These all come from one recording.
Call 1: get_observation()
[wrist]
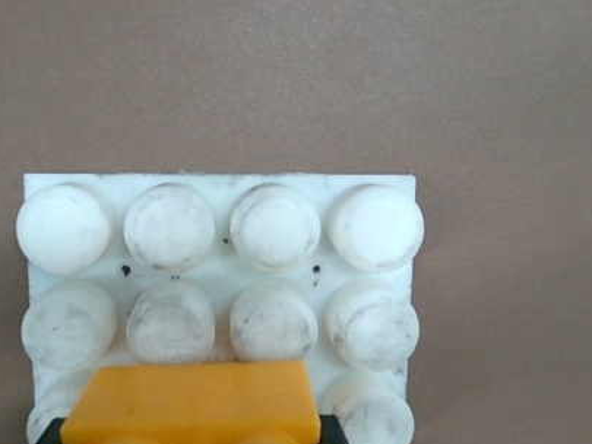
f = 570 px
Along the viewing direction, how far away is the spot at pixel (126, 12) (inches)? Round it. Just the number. 7
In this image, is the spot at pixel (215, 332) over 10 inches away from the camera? No.
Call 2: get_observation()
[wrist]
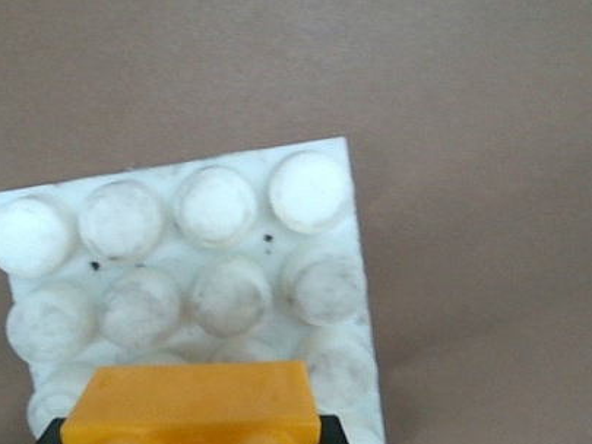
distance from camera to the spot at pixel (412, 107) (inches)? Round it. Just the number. 8
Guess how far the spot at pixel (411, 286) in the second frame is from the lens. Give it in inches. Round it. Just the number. 8
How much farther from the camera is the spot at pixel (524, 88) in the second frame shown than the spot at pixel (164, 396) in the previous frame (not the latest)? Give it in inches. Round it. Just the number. 3
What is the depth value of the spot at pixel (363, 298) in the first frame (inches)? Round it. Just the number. 7
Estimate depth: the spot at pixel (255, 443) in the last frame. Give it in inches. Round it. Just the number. 5
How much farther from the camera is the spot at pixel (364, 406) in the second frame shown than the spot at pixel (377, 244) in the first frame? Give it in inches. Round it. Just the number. 1
